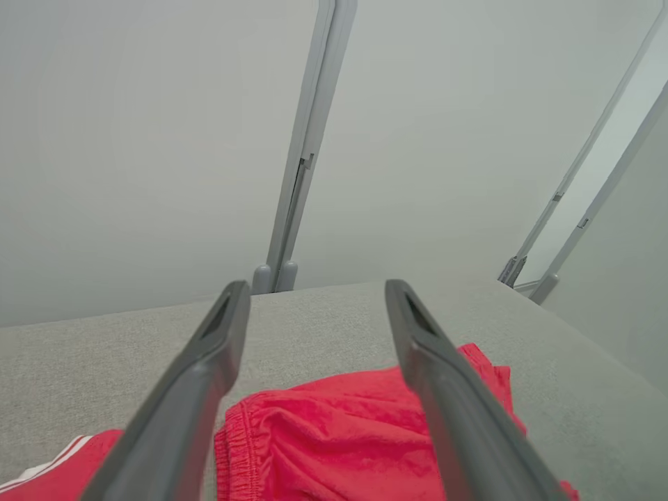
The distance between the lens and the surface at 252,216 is 0.687 m.
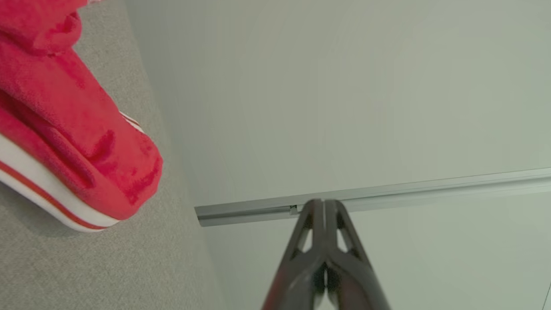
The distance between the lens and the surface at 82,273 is 0.224 m.
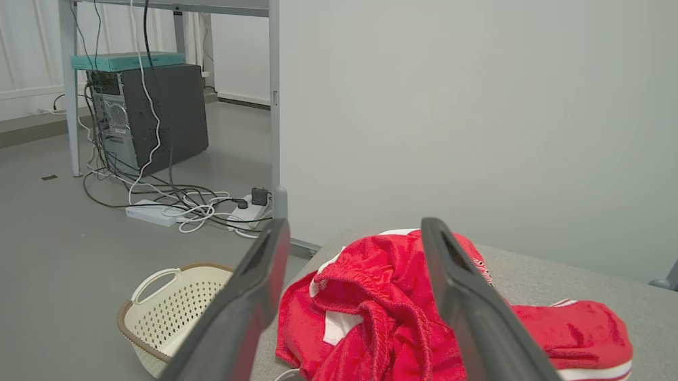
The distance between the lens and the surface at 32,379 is 0.683 m.
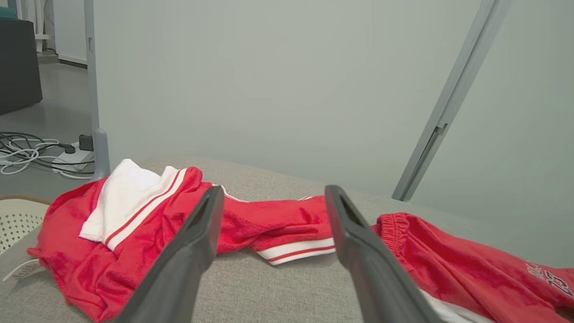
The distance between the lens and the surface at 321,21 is 0.650 m.
